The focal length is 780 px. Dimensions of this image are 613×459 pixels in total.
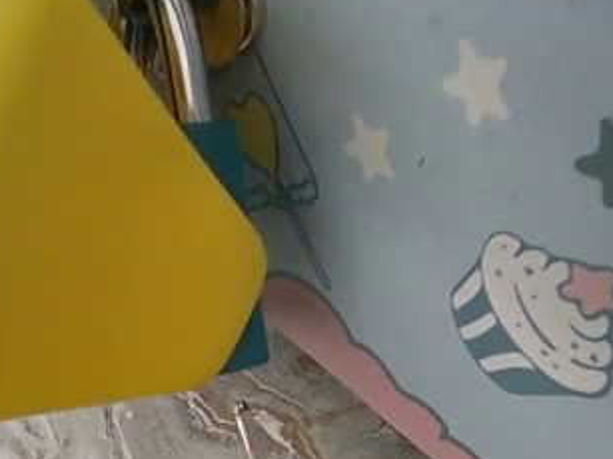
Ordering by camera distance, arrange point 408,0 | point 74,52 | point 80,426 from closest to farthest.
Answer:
point 74,52, point 408,0, point 80,426

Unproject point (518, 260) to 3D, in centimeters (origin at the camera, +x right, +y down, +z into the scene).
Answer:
(2.0, 0.3, 7.3)

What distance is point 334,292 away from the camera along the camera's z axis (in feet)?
0.303

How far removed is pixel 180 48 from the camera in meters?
0.086

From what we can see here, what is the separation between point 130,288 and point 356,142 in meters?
0.030

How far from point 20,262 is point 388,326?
45mm

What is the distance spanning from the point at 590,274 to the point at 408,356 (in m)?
0.025

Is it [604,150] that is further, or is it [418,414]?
[418,414]

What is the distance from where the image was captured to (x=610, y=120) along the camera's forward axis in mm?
65

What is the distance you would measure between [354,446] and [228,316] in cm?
8.2

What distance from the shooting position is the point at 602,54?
64mm

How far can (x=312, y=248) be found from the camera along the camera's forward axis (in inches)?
3.65

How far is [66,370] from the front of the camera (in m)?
0.061

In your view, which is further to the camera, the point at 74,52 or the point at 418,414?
the point at 418,414

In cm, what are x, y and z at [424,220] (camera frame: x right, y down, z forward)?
(1.2, -0.1, 8.0)

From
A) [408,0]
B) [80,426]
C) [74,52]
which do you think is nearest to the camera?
[74,52]

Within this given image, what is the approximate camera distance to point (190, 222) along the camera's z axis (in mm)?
68

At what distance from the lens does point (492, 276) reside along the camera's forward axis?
7.6 centimetres

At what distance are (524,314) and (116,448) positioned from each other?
112 millimetres

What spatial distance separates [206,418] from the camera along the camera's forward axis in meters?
0.160

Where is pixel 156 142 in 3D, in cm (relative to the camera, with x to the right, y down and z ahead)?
(-1.2, -0.7, 6.2)

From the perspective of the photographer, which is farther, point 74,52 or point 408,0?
point 408,0

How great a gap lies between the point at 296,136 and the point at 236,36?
12 millimetres
